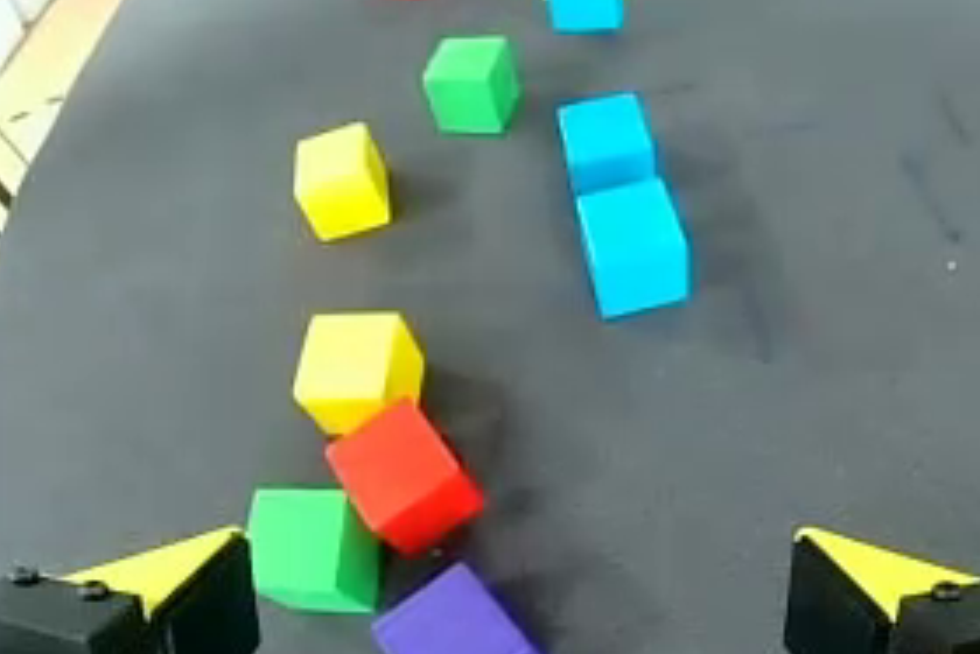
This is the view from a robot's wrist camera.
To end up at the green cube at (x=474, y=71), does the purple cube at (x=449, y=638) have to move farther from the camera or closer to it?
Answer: Farther
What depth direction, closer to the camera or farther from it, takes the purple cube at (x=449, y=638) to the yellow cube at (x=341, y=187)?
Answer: Farther
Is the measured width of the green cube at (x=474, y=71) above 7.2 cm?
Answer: No
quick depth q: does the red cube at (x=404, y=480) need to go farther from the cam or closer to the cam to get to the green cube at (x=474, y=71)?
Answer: Farther
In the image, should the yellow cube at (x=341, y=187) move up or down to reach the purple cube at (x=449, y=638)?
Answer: Down
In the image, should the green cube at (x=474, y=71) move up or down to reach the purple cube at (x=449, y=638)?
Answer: Down
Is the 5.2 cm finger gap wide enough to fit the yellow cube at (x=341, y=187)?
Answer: Yes
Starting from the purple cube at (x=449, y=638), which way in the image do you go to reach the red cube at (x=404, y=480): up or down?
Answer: Up
